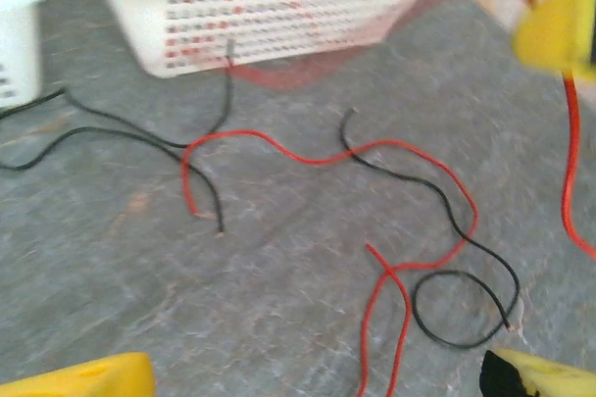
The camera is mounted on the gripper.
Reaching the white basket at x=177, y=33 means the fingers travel 10.9 cm to the left, 7.9 cm up and 26.8 cm forward.
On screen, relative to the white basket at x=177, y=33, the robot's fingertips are lower.
